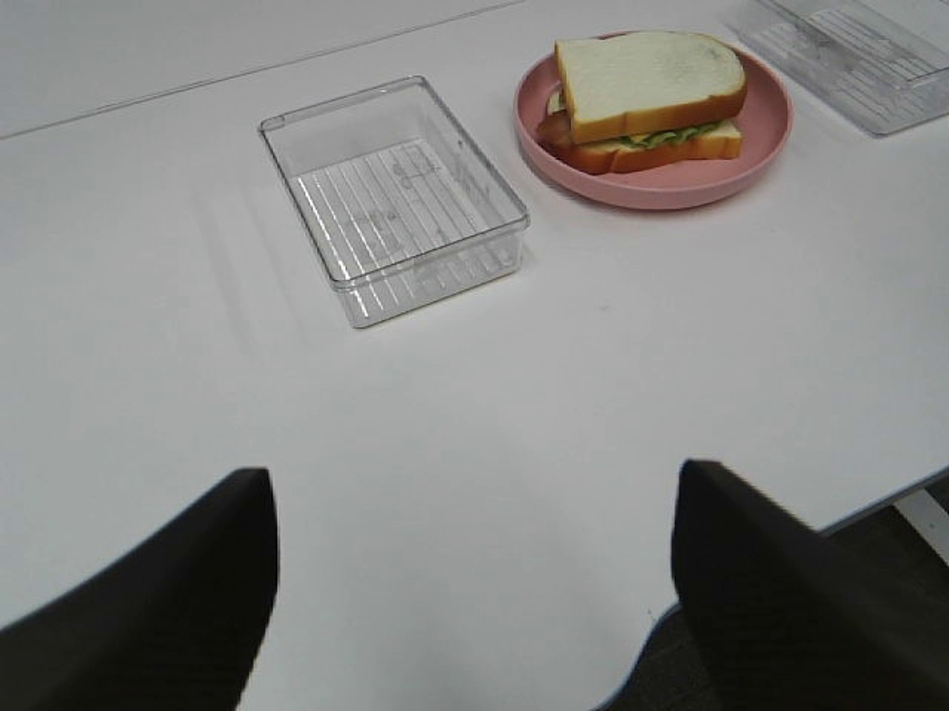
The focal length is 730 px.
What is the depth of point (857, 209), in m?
0.522
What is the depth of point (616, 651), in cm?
33.7
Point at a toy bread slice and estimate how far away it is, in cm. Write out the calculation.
Pixel: (638, 82)
Endpoints: (566, 92), (740, 64)
Span in pixels = √((740 - 566)² + (92 - 64)²) = 176 px
Actual span ≈ 13.2 cm
Depth = focal length · actual span / span in pixels = 730 · 13.2 / 176 = 54.8 cm
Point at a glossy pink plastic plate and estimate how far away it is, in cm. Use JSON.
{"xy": [687, 184], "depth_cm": 54.1}
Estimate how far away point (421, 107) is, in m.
0.572
